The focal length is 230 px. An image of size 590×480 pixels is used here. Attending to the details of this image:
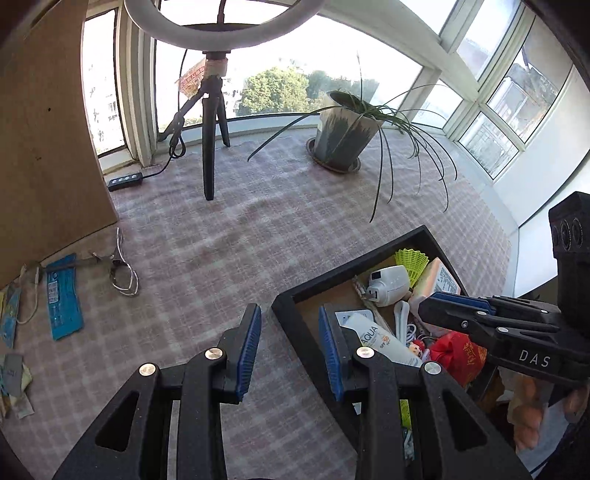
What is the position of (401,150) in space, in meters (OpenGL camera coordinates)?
(0.375, 0.338, -0.649)

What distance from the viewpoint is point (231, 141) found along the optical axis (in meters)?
0.427

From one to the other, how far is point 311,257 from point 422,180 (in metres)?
0.501

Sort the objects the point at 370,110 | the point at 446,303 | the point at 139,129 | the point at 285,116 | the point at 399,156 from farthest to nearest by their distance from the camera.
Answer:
the point at 399,156 → the point at 285,116 → the point at 370,110 → the point at 139,129 → the point at 446,303

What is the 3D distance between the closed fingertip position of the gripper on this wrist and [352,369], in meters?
0.063

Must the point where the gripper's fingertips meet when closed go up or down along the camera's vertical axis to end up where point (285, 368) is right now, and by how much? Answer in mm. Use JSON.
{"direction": "down", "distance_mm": 106}

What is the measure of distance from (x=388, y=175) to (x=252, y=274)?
443 mm

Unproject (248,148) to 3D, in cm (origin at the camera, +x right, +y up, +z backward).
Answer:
(-8.8, 21.1, -42.9)

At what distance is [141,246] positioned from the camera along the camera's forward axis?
0.270 meters

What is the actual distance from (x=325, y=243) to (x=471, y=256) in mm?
452

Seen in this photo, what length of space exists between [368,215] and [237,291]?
0.286 metres

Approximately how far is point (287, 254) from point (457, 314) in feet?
0.795

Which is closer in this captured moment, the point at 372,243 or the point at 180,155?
the point at 180,155

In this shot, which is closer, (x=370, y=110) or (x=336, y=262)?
(x=336, y=262)

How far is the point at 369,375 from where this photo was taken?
66 mm

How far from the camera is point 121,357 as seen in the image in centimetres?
19.2

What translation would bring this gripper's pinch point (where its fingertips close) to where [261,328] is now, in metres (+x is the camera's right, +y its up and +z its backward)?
(-0.035, -0.061, -0.133)

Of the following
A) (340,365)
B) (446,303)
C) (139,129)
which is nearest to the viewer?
(340,365)

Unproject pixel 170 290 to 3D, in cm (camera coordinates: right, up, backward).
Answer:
(-15.3, -5.0, -25.4)

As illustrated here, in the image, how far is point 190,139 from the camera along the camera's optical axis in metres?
0.385

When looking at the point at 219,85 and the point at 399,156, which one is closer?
the point at 219,85

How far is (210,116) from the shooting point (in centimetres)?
26.5

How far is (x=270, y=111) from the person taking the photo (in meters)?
0.480

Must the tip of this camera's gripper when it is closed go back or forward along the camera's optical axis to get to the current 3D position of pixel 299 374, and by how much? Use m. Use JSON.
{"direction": "forward", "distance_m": 0.114}

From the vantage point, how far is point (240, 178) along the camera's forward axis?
0.380 m

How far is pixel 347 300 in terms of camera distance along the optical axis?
30.7 cm

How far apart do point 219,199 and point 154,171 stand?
0.482ft
